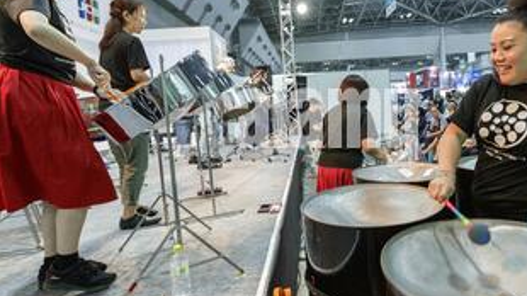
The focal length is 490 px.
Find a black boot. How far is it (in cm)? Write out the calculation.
Pixel: (79, 276)
Opposite edges: (48, 274), (116, 278)
Size in the image = √((116 - 48)² + (278 - 274)²) = 68 px
Actual size ≈ 27.2 cm
Distance = focal length · actual size / size in the image = 490 · 27.2 / 68 = 196.0 cm
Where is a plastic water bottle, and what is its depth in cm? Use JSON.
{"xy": [181, 273], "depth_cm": 208.8}
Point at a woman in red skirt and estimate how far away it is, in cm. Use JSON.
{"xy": [41, 114], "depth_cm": 180.6}
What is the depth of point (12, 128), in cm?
179.9
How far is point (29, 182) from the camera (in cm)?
184.5
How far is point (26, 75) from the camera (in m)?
1.833
